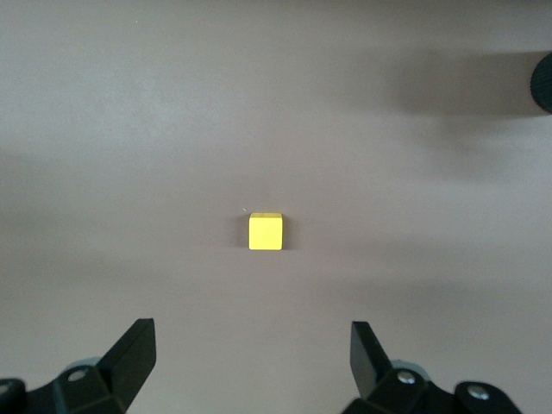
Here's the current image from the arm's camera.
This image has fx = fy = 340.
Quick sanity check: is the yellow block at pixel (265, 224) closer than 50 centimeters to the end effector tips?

Yep

